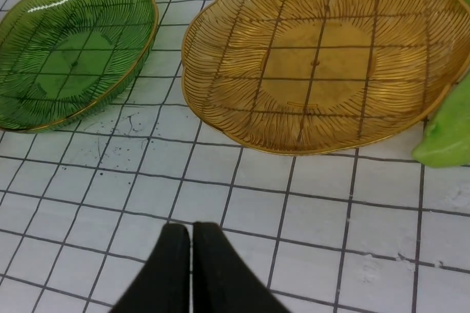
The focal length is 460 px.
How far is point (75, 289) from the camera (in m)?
0.40
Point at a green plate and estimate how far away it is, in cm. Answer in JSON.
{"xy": [60, 58], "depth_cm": 59.4}
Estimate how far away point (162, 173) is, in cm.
43.5
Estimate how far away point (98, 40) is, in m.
0.58
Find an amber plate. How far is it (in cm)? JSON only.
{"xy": [329, 45], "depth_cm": 44.7}
